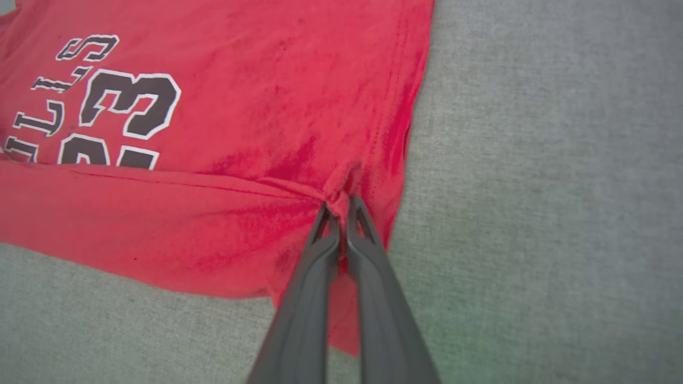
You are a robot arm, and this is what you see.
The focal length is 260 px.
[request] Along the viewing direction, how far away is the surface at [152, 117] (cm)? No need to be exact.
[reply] 15cm.
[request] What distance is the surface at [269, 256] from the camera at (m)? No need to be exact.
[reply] 0.12m.
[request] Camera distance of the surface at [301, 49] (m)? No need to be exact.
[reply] 0.14m.
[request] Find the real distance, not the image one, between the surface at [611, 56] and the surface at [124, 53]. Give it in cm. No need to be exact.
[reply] 29cm.
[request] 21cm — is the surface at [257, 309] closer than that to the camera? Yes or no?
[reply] Yes.
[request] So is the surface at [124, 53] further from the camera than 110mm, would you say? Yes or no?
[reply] Yes.
